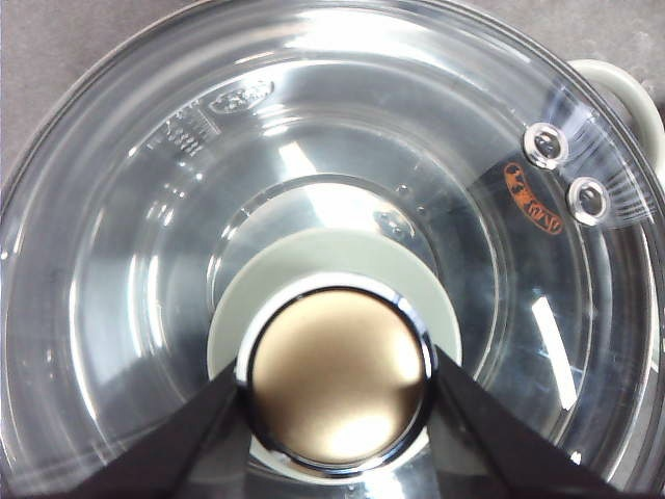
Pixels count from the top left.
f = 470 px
camera depth of point column 198, row 245 = 0.258 m
3D dist point column 604, row 192 to point column 319, row 347 = 0.133 m
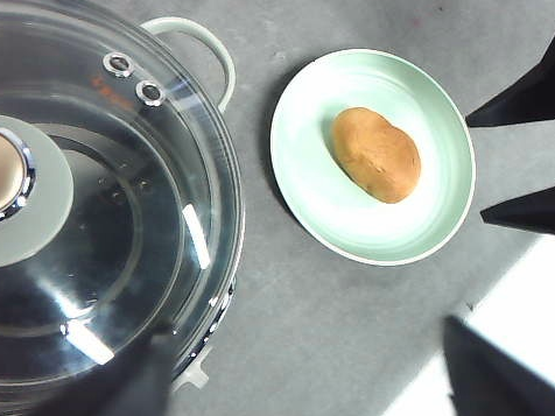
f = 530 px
camera depth of point column 28, row 42 = 0.316 m
3D dist point column 213, row 244 to point column 442, row 32 = 0.386 m
